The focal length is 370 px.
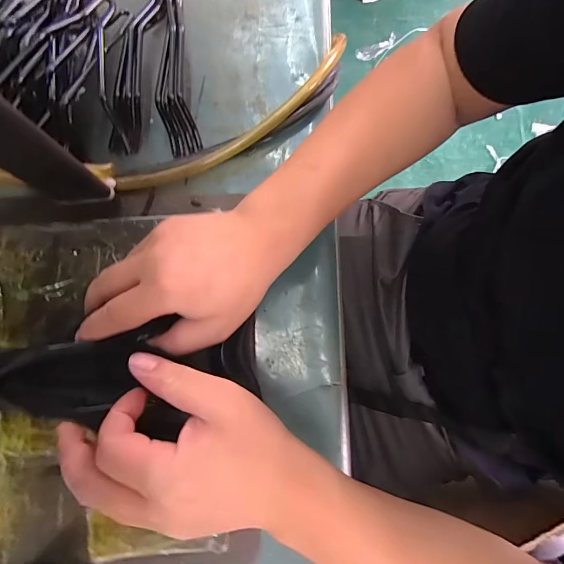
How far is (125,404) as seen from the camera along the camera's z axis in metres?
0.249

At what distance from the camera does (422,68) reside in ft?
0.914

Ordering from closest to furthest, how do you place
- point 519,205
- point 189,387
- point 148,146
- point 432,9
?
point 189,387
point 519,205
point 148,146
point 432,9

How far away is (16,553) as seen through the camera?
33.2 cm

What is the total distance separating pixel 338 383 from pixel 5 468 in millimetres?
305

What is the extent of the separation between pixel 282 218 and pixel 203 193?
152 millimetres

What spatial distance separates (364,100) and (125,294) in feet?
0.787

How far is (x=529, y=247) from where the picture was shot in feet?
1.028

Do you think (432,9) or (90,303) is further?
(432,9)

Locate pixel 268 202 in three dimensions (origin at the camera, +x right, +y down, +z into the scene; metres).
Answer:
(-0.010, -0.060, 0.273)

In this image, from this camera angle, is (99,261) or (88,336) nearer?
(88,336)

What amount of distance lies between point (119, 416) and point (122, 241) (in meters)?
0.177

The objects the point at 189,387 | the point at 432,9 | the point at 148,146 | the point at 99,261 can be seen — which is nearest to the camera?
the point at 189,387

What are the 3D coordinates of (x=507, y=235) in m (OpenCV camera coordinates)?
(0.199, -0.042, 0.325)

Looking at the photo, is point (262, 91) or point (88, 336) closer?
point (88, 336)

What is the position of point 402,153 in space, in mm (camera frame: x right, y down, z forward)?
(98, -106, 296)

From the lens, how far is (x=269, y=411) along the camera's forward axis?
256mm

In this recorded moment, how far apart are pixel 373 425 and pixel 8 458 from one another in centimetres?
41.0

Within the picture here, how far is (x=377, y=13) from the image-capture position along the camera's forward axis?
1.222m

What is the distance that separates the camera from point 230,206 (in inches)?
15.19

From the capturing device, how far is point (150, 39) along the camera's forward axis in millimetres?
409

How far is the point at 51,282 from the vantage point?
35.4cm

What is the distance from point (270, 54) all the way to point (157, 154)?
176mm
